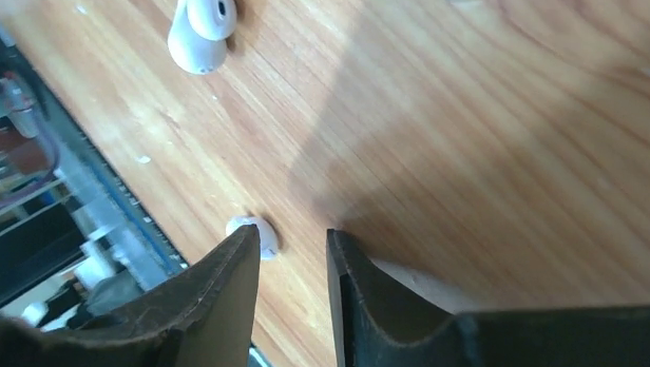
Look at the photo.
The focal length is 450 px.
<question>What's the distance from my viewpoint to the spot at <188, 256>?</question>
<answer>About 38.2 cm.</answer>
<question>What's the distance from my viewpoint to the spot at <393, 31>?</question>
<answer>About 8.6 cm.</answer>
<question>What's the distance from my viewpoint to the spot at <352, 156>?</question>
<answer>About 12.0 cm.</answer>
